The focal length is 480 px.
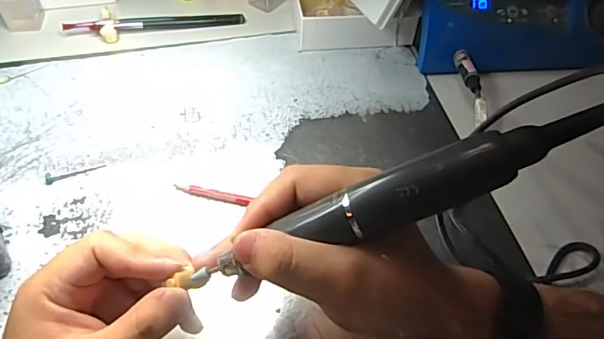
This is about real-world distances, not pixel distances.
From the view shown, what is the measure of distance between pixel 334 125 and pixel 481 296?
231 millimetres

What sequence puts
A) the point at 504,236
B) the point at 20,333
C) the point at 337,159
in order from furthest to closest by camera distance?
1. the point at 337,159
2. the point at 504,236
3. the point at 20,333

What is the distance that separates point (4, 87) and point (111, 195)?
0.617 ft

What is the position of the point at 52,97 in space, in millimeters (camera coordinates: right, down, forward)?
(-242, -70, 470)

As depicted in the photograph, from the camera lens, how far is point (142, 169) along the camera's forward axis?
416mm

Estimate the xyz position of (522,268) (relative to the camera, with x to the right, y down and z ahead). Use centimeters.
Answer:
(17.1, 7.7, 37.5)

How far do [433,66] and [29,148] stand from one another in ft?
1.290

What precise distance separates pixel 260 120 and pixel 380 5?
0.518ft

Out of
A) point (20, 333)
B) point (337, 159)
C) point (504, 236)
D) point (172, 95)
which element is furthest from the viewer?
point (172, 95)

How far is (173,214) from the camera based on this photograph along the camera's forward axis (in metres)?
0.388

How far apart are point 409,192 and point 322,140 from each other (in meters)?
0.232

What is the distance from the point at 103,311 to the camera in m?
0.271

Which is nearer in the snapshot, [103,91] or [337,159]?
[337,159]

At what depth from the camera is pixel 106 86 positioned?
479 mm

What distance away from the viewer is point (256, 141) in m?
0.441

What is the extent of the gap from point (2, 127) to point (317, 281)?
37.3 centimetres

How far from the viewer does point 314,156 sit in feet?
1.415

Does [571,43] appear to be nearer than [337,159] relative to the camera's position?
No

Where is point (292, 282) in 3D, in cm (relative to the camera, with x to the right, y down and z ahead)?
(-0.4, 5.1, 21.7)

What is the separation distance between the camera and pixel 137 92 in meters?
0.475

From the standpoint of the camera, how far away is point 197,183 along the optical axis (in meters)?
0.405

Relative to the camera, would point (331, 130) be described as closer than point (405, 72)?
Yes

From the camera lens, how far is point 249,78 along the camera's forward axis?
19.39 inches
